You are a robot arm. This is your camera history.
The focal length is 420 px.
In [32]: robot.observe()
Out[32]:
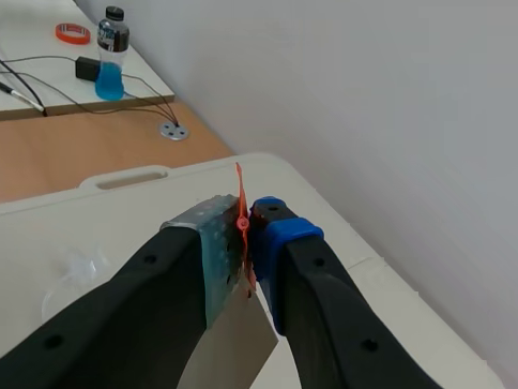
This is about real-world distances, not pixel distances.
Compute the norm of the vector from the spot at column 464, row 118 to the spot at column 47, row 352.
67.3 centimetres
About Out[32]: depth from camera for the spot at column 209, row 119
113.1 centimetres
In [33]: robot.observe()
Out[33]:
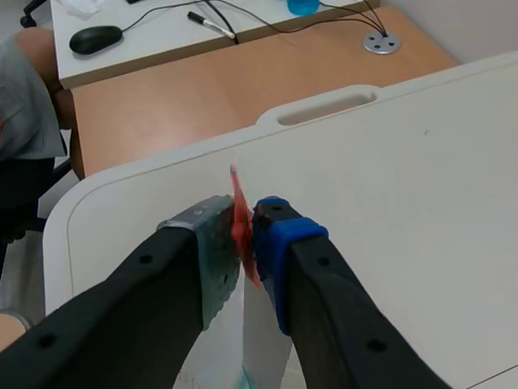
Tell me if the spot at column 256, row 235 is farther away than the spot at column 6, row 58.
no
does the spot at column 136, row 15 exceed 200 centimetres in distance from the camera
no
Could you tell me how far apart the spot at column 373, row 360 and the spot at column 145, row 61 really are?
87.4 centimetres
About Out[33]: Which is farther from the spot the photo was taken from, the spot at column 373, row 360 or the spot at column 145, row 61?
the spot at column 145, row 61
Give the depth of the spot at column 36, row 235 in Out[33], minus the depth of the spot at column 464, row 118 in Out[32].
87.8 centimetres
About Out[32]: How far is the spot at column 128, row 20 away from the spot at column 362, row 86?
88.1 centimetres
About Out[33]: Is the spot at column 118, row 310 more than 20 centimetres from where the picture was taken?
no
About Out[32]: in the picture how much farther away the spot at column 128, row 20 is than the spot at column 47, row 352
125.3 centimetres
